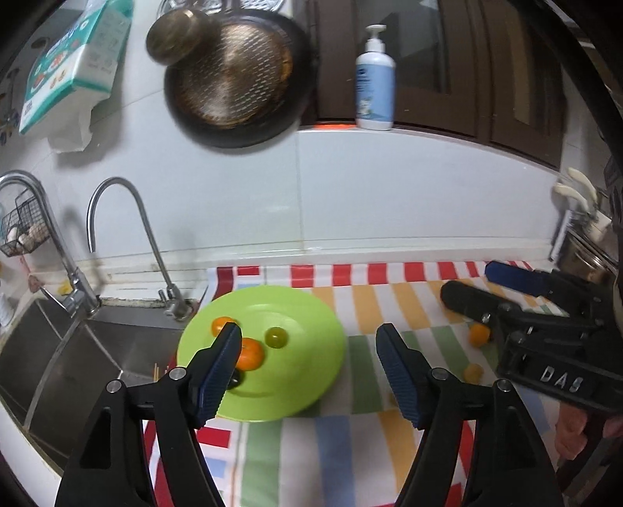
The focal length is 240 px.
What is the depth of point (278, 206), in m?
0.377
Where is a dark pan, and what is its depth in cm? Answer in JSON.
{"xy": [238, 74], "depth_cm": 22.1}
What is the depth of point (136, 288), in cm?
41.6
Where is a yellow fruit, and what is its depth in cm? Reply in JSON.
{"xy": [473, 373], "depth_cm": 21.9}
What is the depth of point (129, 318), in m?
0.363
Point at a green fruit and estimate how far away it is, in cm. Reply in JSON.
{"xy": [276, 336], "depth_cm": 28.8}
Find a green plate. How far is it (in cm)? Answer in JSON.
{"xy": [311, 351], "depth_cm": 28.8}
